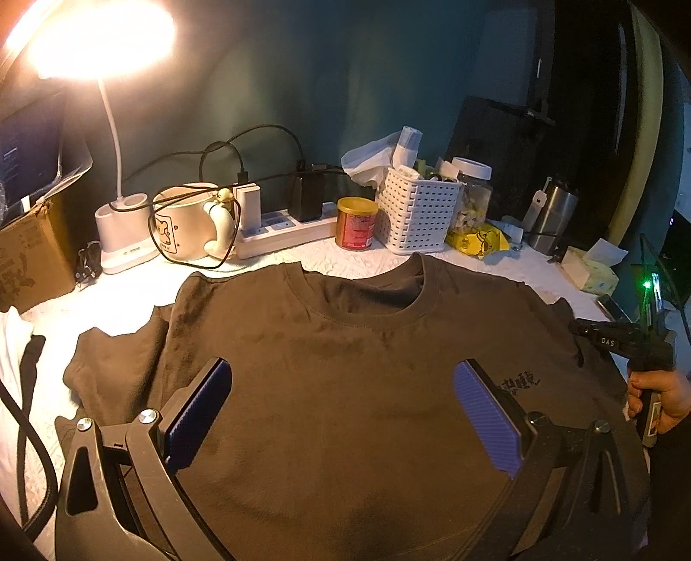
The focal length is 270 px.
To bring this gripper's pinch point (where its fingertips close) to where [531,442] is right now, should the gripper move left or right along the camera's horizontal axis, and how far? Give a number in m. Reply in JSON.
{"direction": "right", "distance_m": 0.054}

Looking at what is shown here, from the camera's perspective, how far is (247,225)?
323mm

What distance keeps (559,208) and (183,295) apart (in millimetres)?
622

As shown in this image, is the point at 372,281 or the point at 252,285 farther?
the point at 372,281

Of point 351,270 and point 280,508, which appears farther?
point 351,270

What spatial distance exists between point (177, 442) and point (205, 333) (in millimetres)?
173

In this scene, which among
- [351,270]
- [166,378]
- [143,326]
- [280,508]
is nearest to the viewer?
[280,508]

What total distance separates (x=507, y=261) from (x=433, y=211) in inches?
7.03

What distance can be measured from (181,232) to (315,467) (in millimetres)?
291

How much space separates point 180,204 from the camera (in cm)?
26.3

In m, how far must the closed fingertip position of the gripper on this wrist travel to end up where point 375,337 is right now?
0.113

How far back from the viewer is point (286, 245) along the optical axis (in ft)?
1.147

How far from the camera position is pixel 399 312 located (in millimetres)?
265

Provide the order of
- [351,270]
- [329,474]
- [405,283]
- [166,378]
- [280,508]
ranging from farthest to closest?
[351,270], [405,283], [166,378], [329,474], [280,508]

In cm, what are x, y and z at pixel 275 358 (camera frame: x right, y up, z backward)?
(-5.5, -6.1, -20.8)

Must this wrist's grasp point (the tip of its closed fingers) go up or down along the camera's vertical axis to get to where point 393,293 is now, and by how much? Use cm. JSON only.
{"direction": "up", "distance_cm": 2.5}

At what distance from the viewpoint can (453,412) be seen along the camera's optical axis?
182 millimetres

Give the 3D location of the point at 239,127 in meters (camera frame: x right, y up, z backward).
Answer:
(-0.133, 0.201, -0.278)

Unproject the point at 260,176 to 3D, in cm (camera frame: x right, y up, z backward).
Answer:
(-11.2, 14.8, -32.8)

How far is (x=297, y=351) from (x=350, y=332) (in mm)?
52

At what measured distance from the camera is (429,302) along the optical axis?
27.6 cm

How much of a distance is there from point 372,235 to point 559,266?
0.405 meters

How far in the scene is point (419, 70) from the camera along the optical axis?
0.852 feet

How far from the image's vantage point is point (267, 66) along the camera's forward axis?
0.748 ft

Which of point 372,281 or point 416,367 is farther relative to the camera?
point 372,281

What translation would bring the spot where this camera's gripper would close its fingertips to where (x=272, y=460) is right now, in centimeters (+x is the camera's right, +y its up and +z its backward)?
(-4.6, -8.0, -1.1)

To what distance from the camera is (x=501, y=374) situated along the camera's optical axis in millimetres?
210
